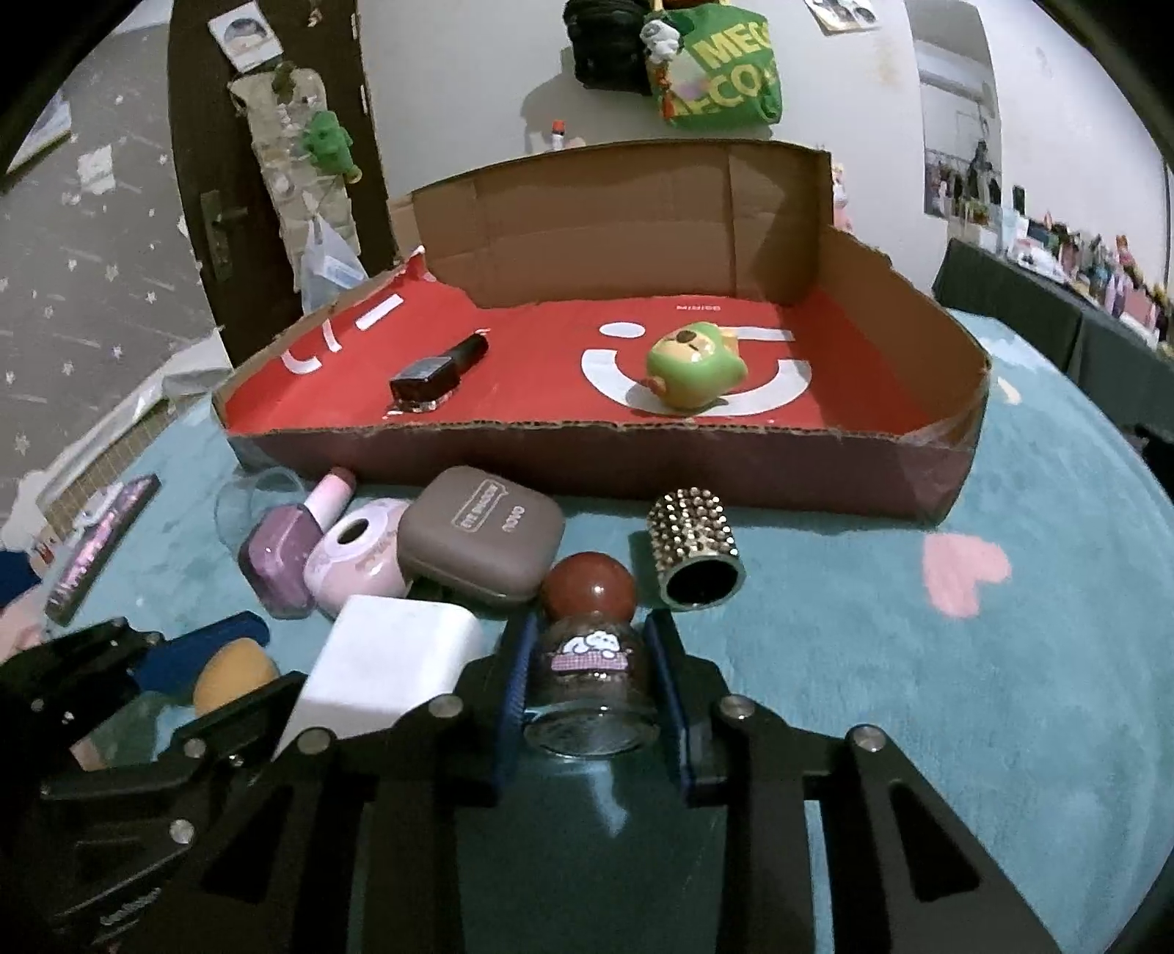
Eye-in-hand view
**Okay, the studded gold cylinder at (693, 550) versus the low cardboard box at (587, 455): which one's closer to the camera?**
The studded gold cylinder

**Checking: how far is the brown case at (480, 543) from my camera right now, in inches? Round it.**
Approximately 5 in

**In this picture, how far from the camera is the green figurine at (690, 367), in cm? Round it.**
Approximately 19 cm

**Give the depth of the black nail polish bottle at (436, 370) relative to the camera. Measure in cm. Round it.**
Approximately 24 cm

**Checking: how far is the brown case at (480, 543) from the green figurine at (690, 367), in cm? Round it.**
Approximately 12 cm

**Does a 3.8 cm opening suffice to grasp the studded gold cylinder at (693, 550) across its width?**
Yes

